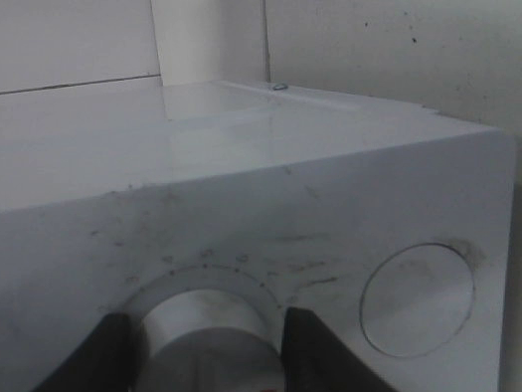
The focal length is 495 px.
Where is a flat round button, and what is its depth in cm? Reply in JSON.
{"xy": [417, 299], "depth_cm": 14.1}
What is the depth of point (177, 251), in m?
0.123
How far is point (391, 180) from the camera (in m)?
0.129
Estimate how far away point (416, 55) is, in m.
0.198
